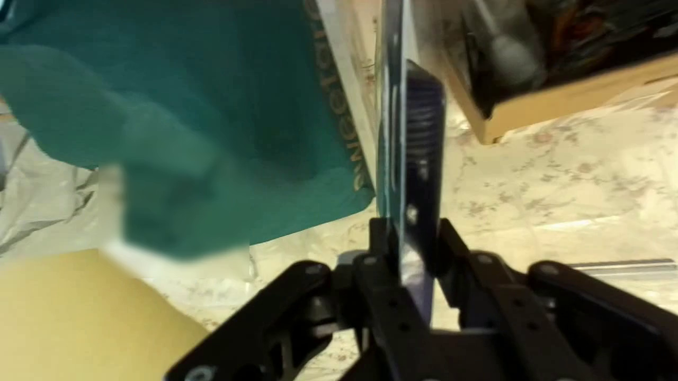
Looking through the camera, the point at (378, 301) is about 99 millimetres away.
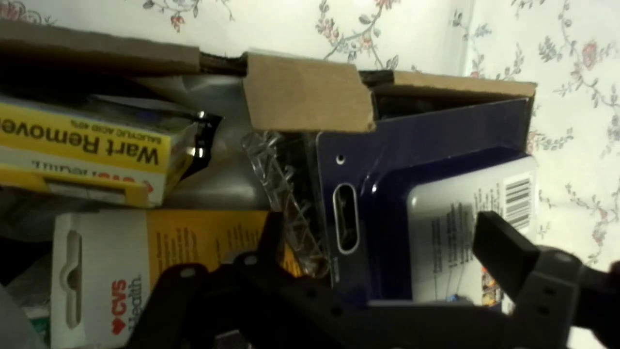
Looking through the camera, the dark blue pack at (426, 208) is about 154 millimetres away.
